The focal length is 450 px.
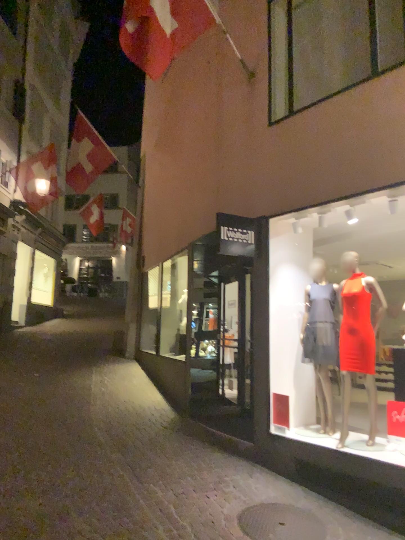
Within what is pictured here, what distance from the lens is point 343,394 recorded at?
4375mm

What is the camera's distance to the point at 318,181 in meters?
4.63

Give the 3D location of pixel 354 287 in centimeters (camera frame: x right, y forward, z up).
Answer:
(152, 447, -23)

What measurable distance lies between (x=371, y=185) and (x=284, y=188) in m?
1.06

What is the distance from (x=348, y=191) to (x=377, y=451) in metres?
2.39

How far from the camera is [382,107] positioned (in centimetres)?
411

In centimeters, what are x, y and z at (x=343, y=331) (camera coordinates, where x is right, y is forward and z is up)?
(140, 443, -66)

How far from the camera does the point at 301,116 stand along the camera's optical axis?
489 cm

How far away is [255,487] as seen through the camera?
418cm

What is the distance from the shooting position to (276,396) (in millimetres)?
4855

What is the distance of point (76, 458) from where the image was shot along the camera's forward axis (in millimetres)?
4473

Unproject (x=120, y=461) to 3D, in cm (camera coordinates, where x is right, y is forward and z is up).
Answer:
(-82, 449, -198)

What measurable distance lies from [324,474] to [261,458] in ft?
2.65

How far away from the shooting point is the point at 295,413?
4.90 metres

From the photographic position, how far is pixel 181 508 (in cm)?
369

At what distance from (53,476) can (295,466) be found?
2295 millimetres
